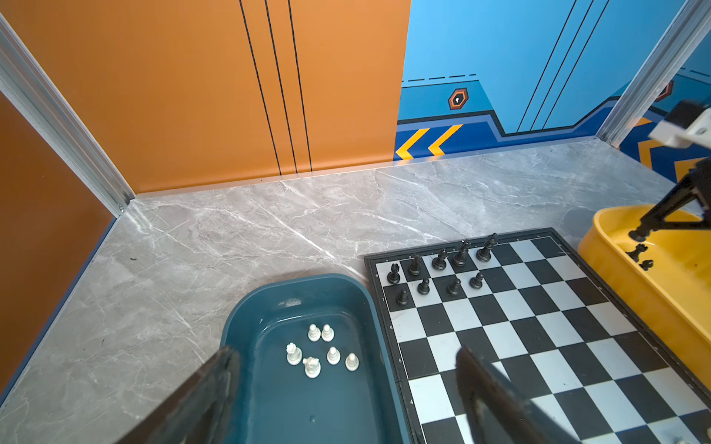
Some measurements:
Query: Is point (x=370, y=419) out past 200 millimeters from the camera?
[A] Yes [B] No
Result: A
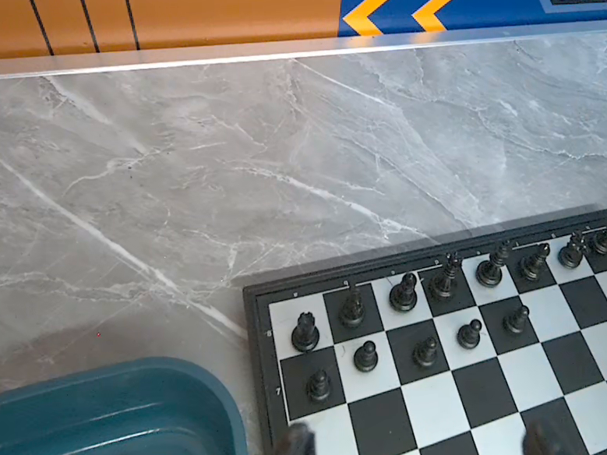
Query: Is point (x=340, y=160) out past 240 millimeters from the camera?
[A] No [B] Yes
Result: B
